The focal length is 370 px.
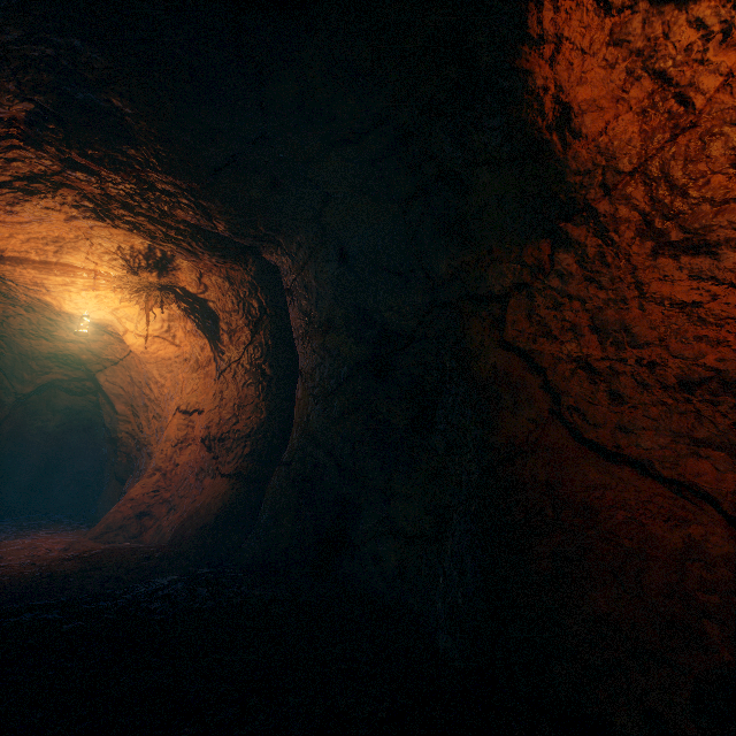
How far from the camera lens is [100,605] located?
2.85 m

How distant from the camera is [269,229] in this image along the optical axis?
5332mm

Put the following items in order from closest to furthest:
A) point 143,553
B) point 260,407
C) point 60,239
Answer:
point 143,553 < point 260,407 < point 60,239

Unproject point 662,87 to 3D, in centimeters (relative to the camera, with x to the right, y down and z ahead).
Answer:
(219, -208, 274)

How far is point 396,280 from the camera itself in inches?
188

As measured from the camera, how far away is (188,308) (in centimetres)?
752

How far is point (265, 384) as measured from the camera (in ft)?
20.4

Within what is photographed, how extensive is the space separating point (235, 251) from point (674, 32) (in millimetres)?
5413

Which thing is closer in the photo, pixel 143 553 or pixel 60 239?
pixel 143 553

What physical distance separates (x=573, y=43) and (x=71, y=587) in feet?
21.6

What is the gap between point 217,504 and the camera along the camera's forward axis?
17.6 feet

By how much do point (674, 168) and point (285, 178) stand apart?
4045mm

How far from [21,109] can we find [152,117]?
1.30 metres

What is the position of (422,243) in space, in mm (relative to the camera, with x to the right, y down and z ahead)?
(660, -1507, 4445)

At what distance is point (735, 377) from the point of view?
103 inches

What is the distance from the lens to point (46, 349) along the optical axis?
8953 mm

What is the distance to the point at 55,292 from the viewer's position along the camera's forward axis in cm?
740

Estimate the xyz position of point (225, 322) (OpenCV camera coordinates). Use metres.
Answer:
(-2.64, -0.84, 6.83)

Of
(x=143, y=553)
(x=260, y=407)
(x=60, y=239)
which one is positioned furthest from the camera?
(x=60, y=239)

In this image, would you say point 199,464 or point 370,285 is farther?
point 199,464

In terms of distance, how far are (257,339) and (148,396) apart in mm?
4469

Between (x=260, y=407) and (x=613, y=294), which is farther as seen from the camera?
(x=260, y=407)

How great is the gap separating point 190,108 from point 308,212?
5.60ft
